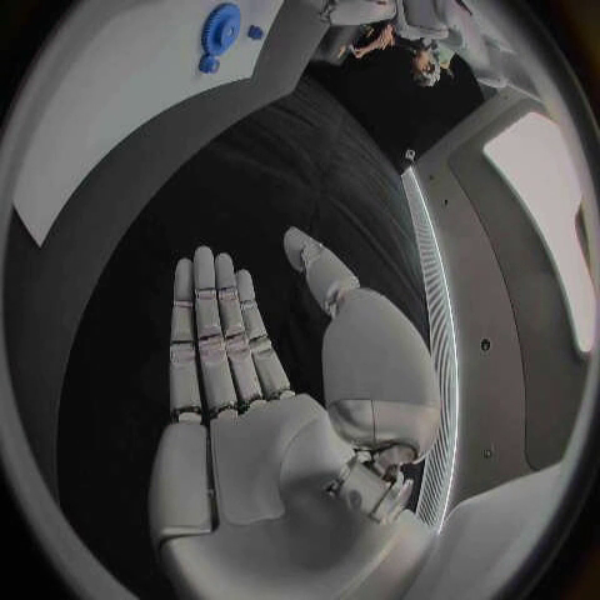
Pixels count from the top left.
I need to know which of point (268, 149) and point (198, 231) is farther from the camera. Point (268, 149).
I need to know which of point (378, 204) and point (351, 184) is farther from the camera. Point (378, 204).
I need to know which of point (368, 244) and point (205, 215) is farther from the camera. Point (368, 244).
Please estimate how far point (351, 184) lies from point (198, 231). 125.5 cm.
What's the camera depth reading for point (214, 171)? 62.0 cm.
How far apart are point (205, 215) and point (378, 204) in real space, point to point? 156.1 cm.
